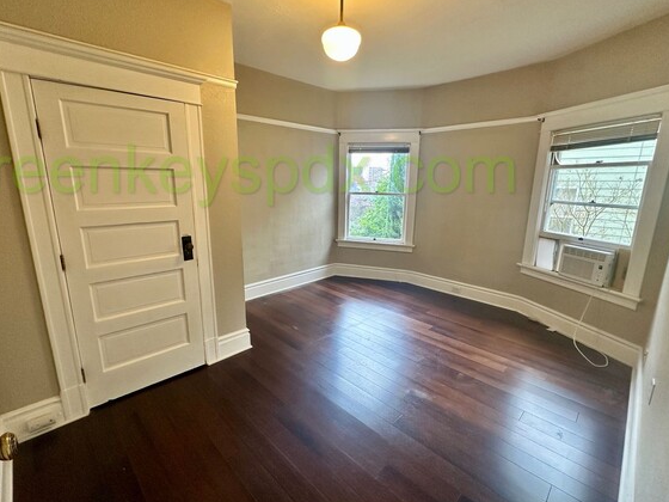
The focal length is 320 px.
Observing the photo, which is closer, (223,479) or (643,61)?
(223,479)

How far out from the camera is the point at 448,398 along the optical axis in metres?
2.19

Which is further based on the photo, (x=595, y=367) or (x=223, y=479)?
(x=595, y=367)

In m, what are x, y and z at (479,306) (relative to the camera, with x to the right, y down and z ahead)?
(1.73, 0.67, 3.86)

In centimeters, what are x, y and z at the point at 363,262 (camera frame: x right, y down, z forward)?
(44, 18, 486)

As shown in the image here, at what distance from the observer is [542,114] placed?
10.8 ft

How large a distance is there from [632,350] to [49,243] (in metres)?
4.23

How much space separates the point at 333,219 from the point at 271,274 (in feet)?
4.35

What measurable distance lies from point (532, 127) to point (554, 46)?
751 mm

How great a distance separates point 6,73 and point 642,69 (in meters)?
4.18

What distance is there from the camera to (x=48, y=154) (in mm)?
1638

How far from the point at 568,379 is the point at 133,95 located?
11.8 ft

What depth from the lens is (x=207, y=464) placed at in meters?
1.63

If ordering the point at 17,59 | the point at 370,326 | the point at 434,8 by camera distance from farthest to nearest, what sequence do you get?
the point at 370,326
the point at 434,8
the point at 17,59

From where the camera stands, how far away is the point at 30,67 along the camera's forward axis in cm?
153

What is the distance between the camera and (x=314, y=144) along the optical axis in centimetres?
428

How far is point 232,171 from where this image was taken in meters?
2.40

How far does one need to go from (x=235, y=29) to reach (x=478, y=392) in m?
3.41

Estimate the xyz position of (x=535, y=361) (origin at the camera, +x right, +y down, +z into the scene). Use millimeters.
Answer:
(1663, 918, 2687)

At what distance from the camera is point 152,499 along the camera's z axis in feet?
4.74

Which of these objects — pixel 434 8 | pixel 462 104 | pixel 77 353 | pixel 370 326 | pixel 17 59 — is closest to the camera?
pixel 17 59

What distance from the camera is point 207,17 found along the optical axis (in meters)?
2.12

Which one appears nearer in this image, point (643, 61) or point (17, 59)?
point (17, 59)
